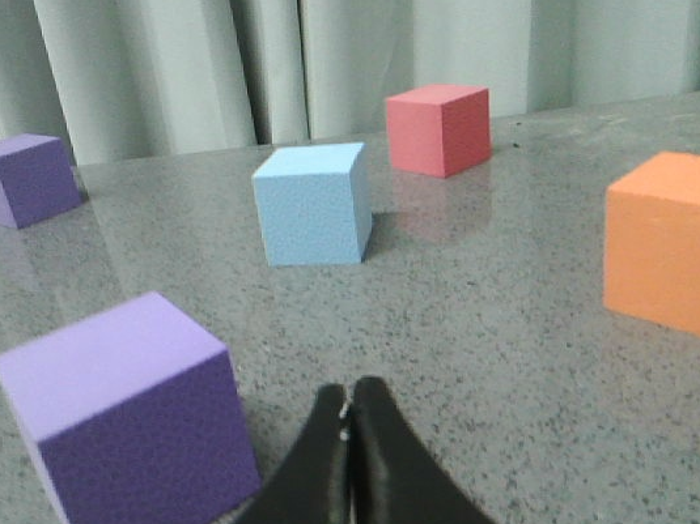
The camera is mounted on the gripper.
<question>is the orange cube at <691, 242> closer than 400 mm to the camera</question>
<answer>Yes</answer>
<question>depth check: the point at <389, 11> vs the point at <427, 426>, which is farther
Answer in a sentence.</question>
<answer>It would be the point at <389, 11>.</answer>
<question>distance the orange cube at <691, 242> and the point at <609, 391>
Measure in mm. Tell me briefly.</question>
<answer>73 mm</answer>
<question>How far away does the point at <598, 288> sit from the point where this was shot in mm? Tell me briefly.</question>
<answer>333 mm from the camera.</answer>
